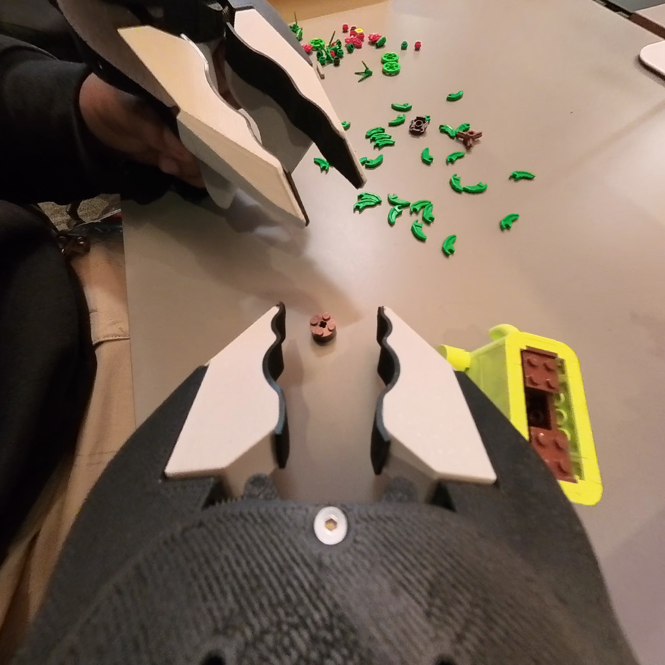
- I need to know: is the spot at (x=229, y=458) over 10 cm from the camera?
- No
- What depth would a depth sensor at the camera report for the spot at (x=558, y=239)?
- It's about 20.0 cm away.
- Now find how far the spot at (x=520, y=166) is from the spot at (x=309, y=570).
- I'd say 30.4 cm.
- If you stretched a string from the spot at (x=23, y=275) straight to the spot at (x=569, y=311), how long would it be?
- Somewhere around 35.1 cm.
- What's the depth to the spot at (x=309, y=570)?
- The spot at (x=309, y=570) sits about 4.5 cm away.
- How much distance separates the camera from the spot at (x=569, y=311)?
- Around 17.7 cm.
